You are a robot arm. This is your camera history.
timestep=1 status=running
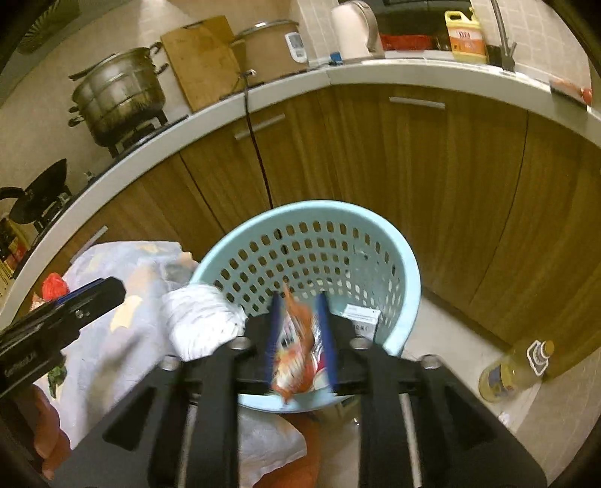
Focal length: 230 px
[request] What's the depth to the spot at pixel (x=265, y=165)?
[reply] It's 56.1 centimetres away.
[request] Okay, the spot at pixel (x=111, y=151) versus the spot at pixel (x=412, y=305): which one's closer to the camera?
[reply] Should be the spot at pixel (x=412, y=305).
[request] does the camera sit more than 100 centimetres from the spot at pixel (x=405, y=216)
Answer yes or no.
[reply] no
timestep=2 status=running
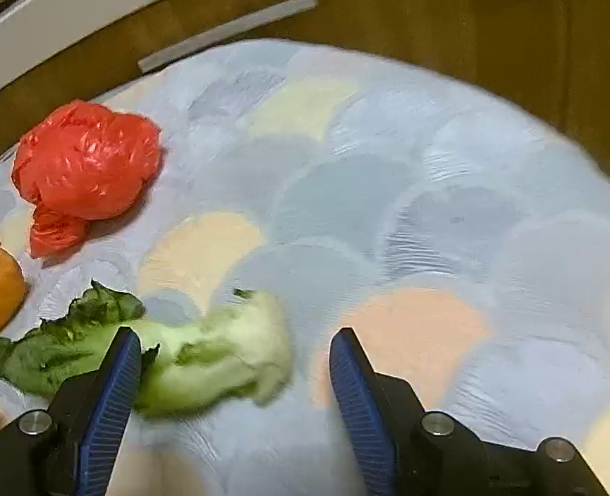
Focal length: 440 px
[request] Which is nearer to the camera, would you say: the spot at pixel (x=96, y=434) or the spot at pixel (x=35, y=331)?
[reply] The spot at pixel (x=96, y=434).
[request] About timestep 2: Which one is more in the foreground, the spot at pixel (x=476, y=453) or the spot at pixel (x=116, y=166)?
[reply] The spot at pixel (x=476, y=453), it seems.
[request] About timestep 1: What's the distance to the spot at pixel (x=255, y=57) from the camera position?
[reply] 57.7 centimetres or so.
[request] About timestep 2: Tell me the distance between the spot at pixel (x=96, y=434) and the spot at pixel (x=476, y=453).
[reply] That's roughly 7.3 centimetres.
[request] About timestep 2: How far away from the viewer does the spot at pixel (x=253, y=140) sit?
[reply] Maybe 20.8 centimetres.
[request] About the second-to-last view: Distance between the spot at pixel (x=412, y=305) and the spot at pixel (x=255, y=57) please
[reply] They're about 82.7 centimetres apart.
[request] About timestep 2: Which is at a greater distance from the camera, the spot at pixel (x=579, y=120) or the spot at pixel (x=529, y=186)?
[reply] the spot at pixel (x=579, y=120)
